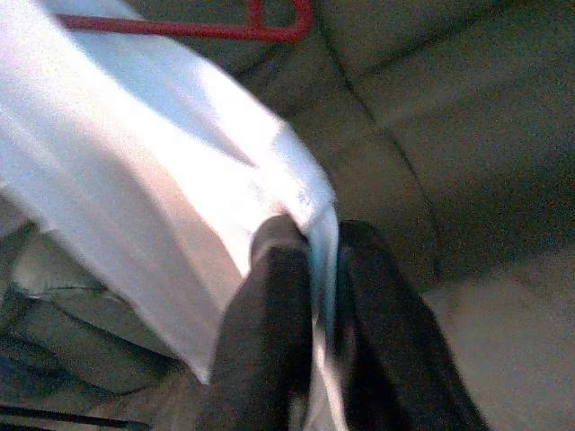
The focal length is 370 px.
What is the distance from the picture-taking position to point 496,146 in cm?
52.5

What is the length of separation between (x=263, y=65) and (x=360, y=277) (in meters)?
0.876

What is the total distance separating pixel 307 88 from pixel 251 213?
0.842 meters

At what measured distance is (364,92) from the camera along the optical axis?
2.724 ft

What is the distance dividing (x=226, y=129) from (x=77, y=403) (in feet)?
3.399

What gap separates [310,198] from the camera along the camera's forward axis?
0.255 ft

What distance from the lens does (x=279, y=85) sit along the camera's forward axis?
868 millimetres

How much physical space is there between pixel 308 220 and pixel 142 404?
103.7 cm

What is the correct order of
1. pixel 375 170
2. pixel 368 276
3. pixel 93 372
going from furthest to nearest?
pixel 93 372
pixel 375 170
pixel 368 276

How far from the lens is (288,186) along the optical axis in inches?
3.11

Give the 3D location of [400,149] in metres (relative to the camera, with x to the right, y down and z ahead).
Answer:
(0.179, -0.107, 0.587)

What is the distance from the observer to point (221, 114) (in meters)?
0.099

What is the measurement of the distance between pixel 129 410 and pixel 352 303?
1.070m

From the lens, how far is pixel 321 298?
7.5cm

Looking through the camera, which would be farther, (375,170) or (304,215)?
(375,170)

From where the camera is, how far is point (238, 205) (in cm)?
9.9

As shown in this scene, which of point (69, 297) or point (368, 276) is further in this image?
point (69, 297)

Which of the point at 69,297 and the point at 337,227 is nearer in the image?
the point at 337,227

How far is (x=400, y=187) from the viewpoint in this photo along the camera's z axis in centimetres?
54.6

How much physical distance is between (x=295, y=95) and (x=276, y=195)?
0.844 m

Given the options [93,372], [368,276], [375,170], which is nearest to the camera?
[368,276]

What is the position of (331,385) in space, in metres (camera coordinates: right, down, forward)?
(0.008, 0.033, 0.071)

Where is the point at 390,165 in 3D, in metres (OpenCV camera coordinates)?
(0.158, -0.078, 0.570)
